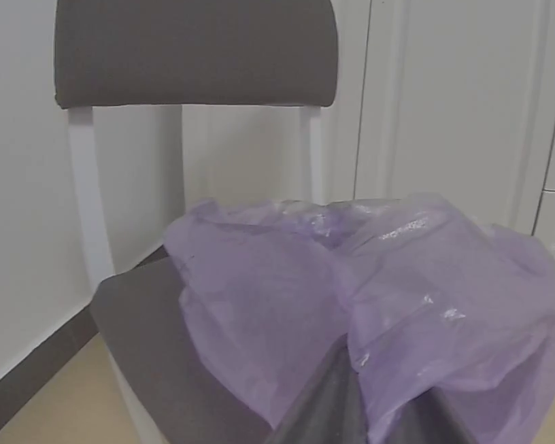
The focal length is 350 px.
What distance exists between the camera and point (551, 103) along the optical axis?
519mm

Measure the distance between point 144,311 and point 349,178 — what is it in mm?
505

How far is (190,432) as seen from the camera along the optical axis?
21.2 centimetres

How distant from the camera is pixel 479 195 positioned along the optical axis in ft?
2.10

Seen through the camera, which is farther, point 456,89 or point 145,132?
point 145,132

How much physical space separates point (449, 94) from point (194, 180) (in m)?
0.59

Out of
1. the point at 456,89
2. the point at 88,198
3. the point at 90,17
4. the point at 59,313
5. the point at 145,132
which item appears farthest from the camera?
the point at 145,132

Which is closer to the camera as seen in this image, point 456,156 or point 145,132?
point 456,156

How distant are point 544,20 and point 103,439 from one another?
116.1cm

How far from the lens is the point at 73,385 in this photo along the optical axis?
0.74 m

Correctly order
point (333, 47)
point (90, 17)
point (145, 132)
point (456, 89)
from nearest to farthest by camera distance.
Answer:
point (90, 17)
point (333, 47)
point (456, 89)
point (145, 132)

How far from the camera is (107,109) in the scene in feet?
2.68

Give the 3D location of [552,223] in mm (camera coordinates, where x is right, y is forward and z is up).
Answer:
(577, 607, -25)

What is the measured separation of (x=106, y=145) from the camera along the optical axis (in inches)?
33.36

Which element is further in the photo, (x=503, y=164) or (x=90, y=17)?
(x=503, y=164)

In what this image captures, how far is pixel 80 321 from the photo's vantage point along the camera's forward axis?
0.83 metres

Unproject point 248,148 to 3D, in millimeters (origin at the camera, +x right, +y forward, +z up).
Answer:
(-65, 754, 155)

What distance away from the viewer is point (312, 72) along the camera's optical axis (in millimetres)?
470

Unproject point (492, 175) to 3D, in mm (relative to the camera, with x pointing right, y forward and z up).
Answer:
(426, 615, 83)

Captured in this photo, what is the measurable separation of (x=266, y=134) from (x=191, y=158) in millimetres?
194

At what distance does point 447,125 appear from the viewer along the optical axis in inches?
23.83

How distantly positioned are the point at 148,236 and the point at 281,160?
548mm

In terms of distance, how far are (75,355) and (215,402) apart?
0.77 meters
